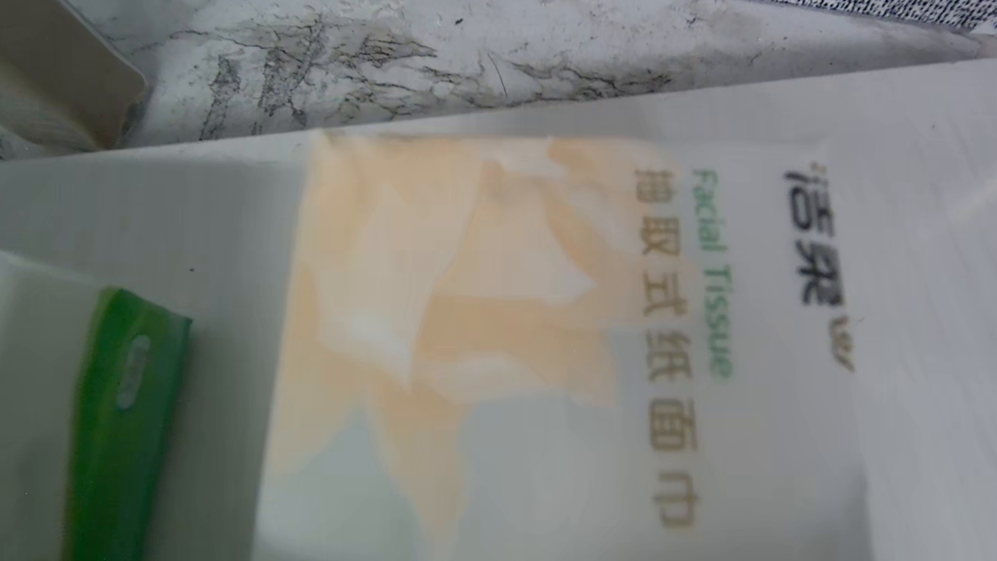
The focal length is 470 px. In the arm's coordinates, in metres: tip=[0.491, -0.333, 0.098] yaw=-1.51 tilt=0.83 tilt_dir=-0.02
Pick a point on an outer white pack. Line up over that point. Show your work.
Outer white pack: at (24, 361)
Spot straight below the gripper: (542, 503)
Gap right in the image ≈ -0.099 m
Gap up in the image ≈ 0.031 m
Image right, in the arm's axes = (cos(yaw), sin(yaw)) = (cos(-1.51), sin(-1.51)) = (0.061, -0.998)
Image up, in the arm's axes = (-sin(yaw), cos(yaw)) = (0.998, 0.061)
Move = gap right * image right + gap up * image up = -0.099 * (0.061, -0.998) + 0.031 * (0.998, 0.061) = (0.025, 0.101) m
New position = tip + move = (0.491, -0.333) + (0.025, 0.101) = (0.516, -0.232) m
Distance to move = sqrt(0.025^2 + 0.101^2) = 0.104 m
Lined up before moving (within 0.02 m)? 0.104 >= 0.02, so no
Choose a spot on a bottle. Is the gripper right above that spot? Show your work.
Bottle: at (67, 81)
Spot straight below the gripper: (542, 503)
Gap right in the image ≈ -0.195 m
Gap up in the image ≈ 0.151 m
Image right, in the arm's axes = (cos(yaw), sin(yaw)) = (cos(-1.51), sin(-1.51)) = (0.061, -0.998)
Image up, in the arm's axes = (-sin(yaw), cos(yaw)) = (0.998, 0.061)
Move = gap right * image right + gap up * image up = -0.195 * (0.061, -0.998) + 0.151 * (0.998, 0.061) = (0.139, 0.204) m
New position = tip + move = (0.491, -0.333) + (0.139, 0.204) = (0.630, -0.129) m
Distance to move = sqrt(0.139^2 + 0.204^2) = 0.247 m
Lined up (within 0.02 m)? 0.247 >= 0.02, so no
